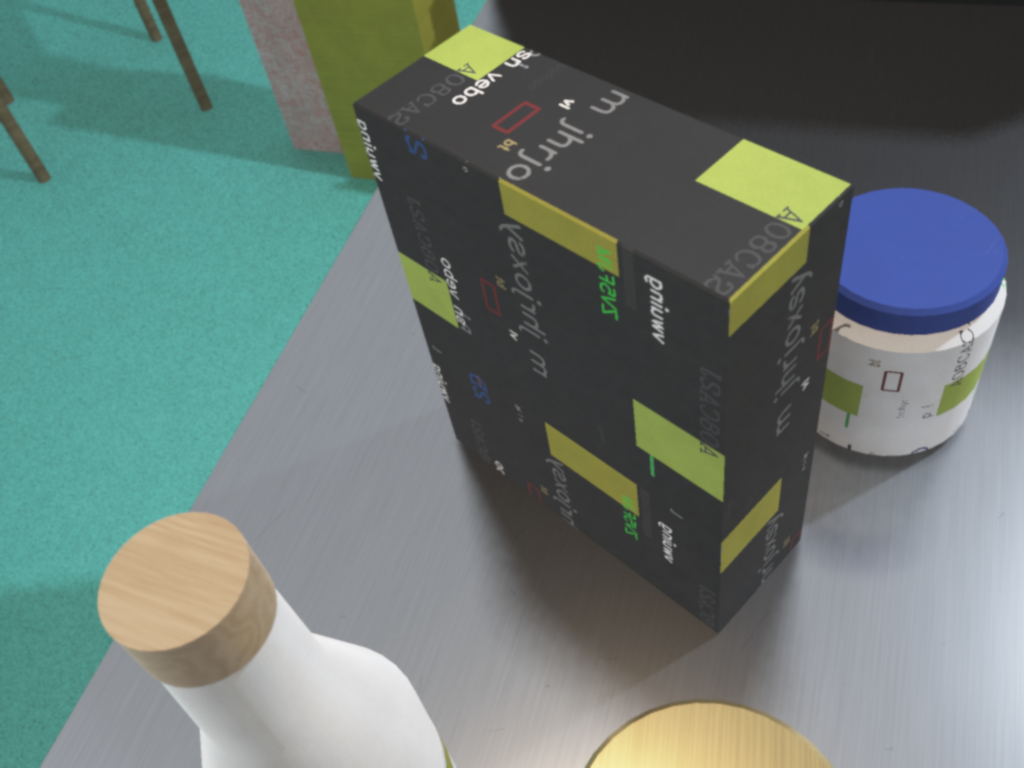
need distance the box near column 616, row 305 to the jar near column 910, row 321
Around 6 inches.

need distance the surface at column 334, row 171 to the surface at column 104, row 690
Around 67 inches.

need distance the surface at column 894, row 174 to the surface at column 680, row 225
Around 14 inches.

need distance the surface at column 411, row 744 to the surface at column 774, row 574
Around 9 inches.

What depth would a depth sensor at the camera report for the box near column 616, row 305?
Around 12 inches.

